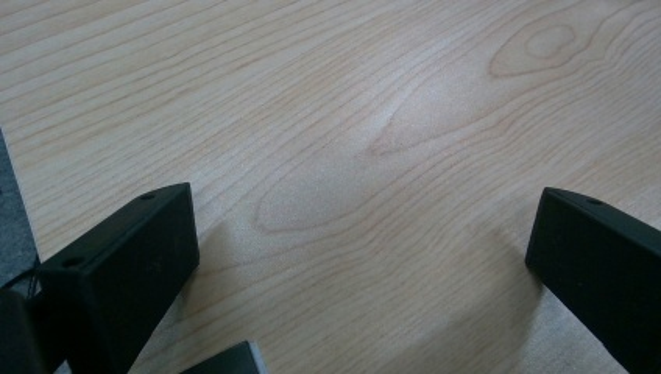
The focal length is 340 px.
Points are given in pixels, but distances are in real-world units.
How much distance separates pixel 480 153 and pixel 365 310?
0.063 metres

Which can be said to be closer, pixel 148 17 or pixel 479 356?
pixel 479 356

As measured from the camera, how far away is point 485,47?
0.428 ft

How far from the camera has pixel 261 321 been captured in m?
0.091

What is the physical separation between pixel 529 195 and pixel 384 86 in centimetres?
6.1

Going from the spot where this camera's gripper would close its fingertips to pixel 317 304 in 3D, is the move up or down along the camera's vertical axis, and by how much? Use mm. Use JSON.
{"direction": "down", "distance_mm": 25}

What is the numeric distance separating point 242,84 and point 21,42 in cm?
9.1

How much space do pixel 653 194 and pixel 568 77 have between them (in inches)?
1.93

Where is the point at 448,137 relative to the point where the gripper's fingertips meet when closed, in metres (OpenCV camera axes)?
(0.030, -0.024, 0.000)

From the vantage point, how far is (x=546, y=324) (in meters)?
0.091

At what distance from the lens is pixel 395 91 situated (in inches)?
4.80

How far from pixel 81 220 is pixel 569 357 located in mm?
144

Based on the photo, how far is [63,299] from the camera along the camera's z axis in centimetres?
5.4

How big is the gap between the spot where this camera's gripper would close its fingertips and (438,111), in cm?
4.5

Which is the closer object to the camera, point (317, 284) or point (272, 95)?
point (317, 284)

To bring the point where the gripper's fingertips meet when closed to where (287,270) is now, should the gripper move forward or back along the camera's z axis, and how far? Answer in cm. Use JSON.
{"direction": "back", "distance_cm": 1.7}

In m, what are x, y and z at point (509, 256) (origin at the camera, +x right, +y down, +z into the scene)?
(0.052, 0.020, 0.098)

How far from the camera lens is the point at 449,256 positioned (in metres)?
0.098

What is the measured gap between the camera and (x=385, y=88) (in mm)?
122

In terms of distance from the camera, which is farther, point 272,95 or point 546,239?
point 272,95

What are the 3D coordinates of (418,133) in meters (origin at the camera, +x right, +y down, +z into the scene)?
(0.030, -0.018, 0.115)

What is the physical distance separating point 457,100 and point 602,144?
5.0 cm

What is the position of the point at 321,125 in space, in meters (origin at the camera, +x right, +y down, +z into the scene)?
(-0.003, -0.021, 0.116)

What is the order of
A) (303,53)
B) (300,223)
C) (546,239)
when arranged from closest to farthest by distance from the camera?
(546,239) < (300,223) < (303,53)

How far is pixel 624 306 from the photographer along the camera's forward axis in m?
0.063

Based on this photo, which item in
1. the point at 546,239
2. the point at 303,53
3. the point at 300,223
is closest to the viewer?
the point at 546,239

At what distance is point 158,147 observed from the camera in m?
0.113
